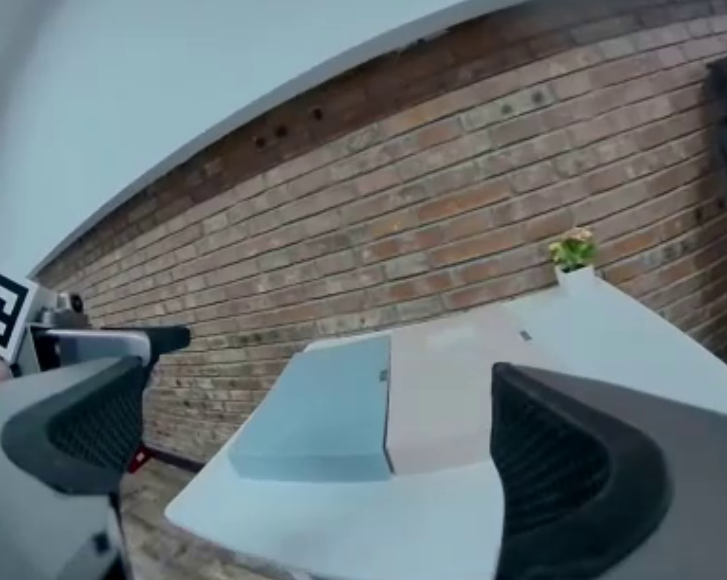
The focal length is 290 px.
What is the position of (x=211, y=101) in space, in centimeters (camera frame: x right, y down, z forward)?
(-38.2, -47.8, 56.5)

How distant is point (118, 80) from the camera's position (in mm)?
589

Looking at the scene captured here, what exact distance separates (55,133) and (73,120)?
0.695ft

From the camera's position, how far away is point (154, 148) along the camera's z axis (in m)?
0.644

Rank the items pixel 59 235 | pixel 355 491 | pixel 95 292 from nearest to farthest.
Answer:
pixel 355 491, pixel 59 235, pixel 95 292

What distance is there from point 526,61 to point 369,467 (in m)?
0.861

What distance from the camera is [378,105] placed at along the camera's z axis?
2.054ft

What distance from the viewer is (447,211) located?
683 mm

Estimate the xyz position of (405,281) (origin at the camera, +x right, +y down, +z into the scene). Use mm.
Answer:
(109, -21, 762)

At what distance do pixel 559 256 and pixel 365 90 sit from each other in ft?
1.982

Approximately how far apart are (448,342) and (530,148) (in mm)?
483

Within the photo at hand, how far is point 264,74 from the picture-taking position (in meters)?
0.521

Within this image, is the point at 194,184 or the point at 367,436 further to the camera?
the point at 194,184

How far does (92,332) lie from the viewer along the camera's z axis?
0.146m

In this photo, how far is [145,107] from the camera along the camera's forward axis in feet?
1.986

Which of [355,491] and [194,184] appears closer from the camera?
[355,491]

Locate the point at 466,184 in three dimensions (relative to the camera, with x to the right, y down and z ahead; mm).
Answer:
(252, -243, 653)

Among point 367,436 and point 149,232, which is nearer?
point 367,436

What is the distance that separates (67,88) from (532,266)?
1871 millimetres

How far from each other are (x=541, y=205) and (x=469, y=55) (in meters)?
0.399

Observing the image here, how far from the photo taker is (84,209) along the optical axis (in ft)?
2.647

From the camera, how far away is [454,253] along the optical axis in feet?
2.336

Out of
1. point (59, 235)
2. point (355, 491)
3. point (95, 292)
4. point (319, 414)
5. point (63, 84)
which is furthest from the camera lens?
point (95, 292)
